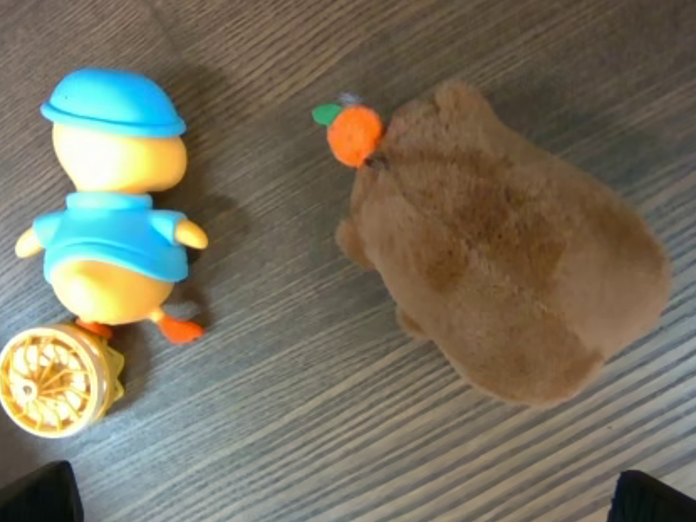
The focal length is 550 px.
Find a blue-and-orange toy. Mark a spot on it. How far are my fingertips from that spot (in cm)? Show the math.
Where the fingertips would meet: pixel (352, 490), depth ≈ 9.5 cm
Blue-and-orange toy: pixel (111, 240), depth ≈ 21.0 cm
Ahead = object depth - fingertip depth = 21.0 - 9.5 = 11.5 cm
Right of the fingertips ≈ -9.3 cm
Down from the fingertips ≈ -5.4 cm
Straight-line distance = sqrt(ahead^2 + right^2 + down^2) = sqrt(11.5^2 + (-9.3)^2 + (-5.4)^2) = 15.7 cm
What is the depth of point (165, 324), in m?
0.238
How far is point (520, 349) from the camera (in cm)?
15.9
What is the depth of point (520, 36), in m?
0.228
